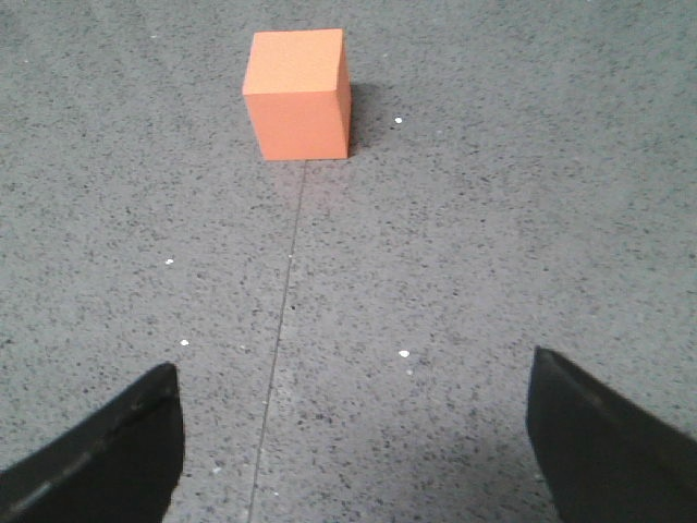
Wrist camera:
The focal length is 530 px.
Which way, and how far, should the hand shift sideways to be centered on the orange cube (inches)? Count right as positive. -1.4
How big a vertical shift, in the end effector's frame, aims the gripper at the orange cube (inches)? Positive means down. -1.8
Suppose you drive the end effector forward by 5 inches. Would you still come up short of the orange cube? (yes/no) Yes.
